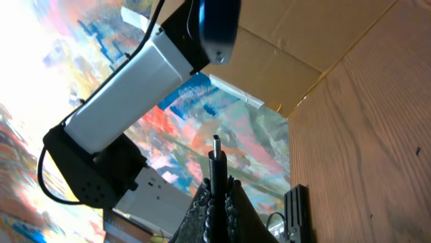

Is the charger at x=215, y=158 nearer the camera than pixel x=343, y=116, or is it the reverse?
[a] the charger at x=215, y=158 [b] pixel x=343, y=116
[a]
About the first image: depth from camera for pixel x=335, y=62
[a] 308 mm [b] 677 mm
[b]
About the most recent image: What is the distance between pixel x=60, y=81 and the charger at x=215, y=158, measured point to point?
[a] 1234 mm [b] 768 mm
[a]
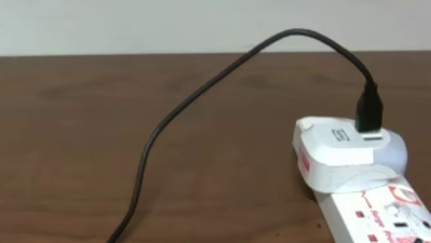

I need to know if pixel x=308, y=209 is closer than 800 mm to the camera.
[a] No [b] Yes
[b]
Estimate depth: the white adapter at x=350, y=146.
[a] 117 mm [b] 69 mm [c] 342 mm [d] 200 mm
[c]
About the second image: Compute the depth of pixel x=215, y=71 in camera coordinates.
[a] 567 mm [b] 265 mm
[a]
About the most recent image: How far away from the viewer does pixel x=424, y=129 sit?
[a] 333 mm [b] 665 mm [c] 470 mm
[c]
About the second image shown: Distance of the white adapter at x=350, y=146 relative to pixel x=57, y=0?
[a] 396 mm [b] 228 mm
[a]
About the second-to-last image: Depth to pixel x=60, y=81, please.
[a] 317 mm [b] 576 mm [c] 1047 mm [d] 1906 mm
[c]
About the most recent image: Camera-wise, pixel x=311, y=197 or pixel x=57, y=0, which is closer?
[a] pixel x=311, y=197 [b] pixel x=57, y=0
[a]
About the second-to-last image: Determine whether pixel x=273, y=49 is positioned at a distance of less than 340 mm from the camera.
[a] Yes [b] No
[b]
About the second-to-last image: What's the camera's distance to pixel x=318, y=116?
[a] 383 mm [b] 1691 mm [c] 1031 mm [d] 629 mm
[d]
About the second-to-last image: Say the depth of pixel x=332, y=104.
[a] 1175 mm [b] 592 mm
[b]
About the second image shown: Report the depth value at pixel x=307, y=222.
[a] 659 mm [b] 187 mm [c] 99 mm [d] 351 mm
[d]
